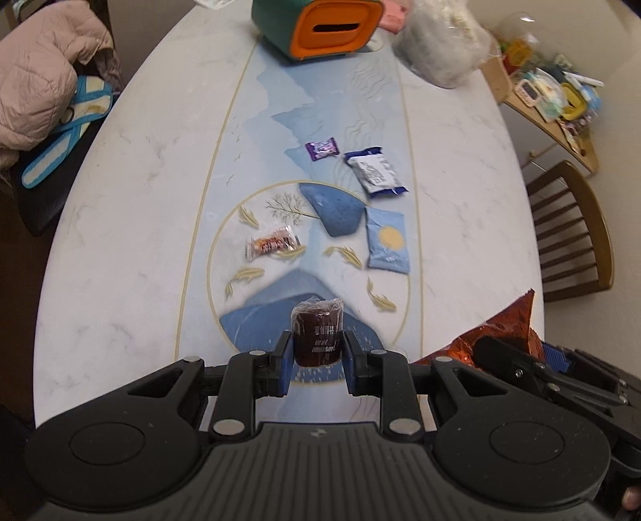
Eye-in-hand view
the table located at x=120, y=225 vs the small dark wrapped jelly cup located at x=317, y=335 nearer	small dark wrapped jelly cup
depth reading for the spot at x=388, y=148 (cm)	44
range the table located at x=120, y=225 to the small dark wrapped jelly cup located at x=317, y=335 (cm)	29
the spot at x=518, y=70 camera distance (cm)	60
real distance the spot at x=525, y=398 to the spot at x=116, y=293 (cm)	35
